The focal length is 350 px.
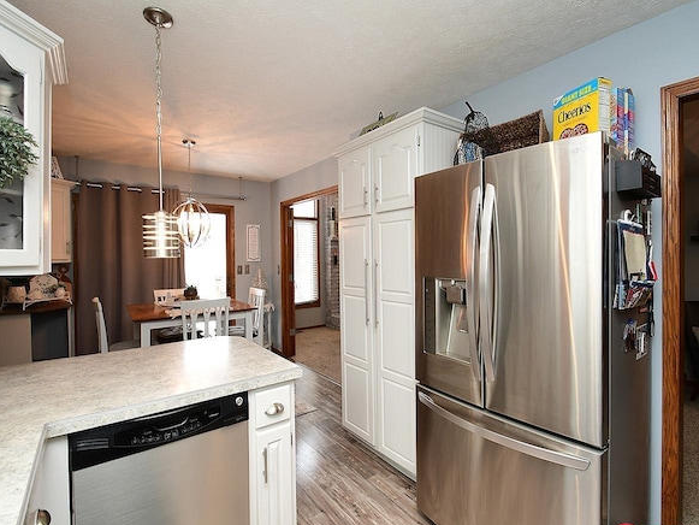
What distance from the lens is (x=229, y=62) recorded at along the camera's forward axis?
80.4 inches

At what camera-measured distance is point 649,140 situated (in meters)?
1.74

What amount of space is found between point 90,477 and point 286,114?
2569 mm

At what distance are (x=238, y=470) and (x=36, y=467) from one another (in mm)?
672

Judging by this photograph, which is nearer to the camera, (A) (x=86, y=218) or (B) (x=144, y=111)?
(B) (x=144, y=111)

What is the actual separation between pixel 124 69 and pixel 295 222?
4608 mm

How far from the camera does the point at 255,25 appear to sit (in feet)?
5.67

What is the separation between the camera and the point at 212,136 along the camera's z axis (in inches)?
130

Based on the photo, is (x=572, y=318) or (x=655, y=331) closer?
(x=572, y=318)

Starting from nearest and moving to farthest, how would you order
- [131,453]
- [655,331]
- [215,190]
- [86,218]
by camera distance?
[131,453]
[655,331]
[86,218]
[215,190]

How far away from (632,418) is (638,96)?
4.97 ft

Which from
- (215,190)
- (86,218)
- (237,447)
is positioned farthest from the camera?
(215,190)

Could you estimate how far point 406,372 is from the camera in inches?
87.5

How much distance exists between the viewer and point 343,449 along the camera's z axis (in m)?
2.57

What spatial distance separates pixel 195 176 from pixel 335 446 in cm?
390

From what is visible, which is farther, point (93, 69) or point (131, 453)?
point (93, 69)

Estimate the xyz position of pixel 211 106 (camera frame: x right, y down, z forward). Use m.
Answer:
(-1.04, -1.17, 2.63)

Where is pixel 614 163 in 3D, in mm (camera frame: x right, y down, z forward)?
(972, -364, 1312)

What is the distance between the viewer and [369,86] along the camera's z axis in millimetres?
2361

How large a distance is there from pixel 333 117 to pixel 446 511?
2.75 meters

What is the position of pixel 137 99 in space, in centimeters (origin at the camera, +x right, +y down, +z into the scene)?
(-153, -118, 253)

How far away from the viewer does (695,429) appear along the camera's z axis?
2.90 metres

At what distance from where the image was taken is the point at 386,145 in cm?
235
